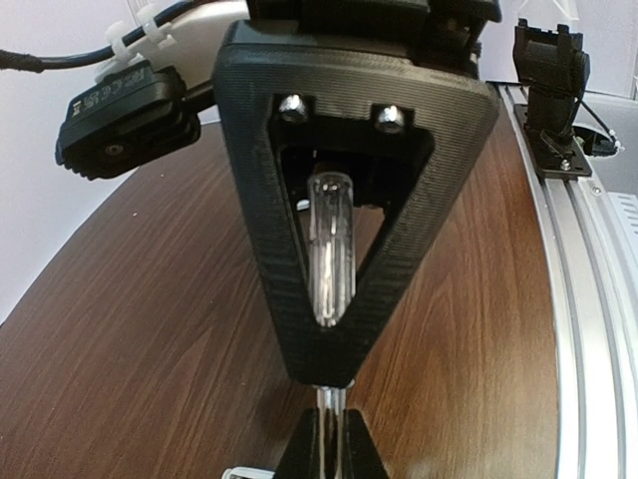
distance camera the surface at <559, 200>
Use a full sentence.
Looking through the camera, the surface at <559, 200> is about 28.0 centimeters away.
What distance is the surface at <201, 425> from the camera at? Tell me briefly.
The surface at <201, 425> sits 20.6 centimeters from the camera.
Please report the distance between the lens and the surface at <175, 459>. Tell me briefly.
The depth of the surface at <175, 459> is 18.9 centimeters.
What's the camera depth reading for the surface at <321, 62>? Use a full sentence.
The estimated depth of the surface at <321, 62> from the camera is 6.2 centimeters.
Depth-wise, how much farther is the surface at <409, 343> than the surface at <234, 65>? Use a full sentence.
Subtracting the depth of the surface at <234, 65> from that of the surface at <409, 343> gives 15.8 centimeters.
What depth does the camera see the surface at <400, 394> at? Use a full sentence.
In camera coordinates, the surface at <400, 394> has a depth of 19.6 centimeters.
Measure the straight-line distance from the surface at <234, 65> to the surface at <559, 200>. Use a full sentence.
Taking depth into account, the surface at <234, 65> and the surface at <559, 200> are 33.3 centimeters apart.
